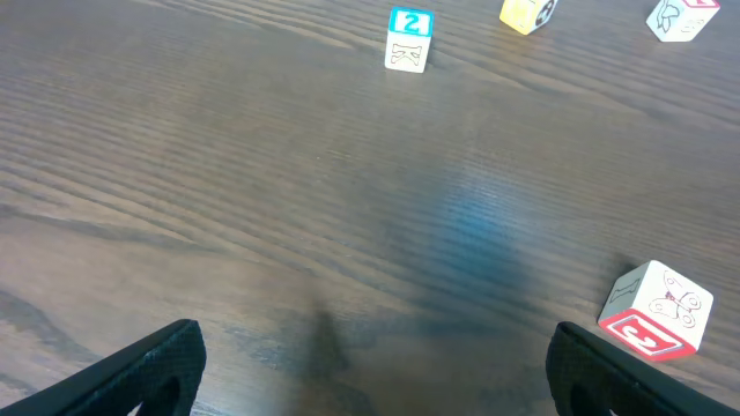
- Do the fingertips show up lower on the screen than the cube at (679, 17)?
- yes
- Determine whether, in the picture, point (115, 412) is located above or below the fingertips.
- below
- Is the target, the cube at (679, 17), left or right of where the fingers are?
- right
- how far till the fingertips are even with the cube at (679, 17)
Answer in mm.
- 268mm
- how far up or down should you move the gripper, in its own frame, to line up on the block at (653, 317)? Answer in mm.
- 42mm down
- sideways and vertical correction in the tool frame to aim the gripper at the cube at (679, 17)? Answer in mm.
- 247mm right, then 78mm up
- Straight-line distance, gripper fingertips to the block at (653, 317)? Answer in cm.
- 14.1cm
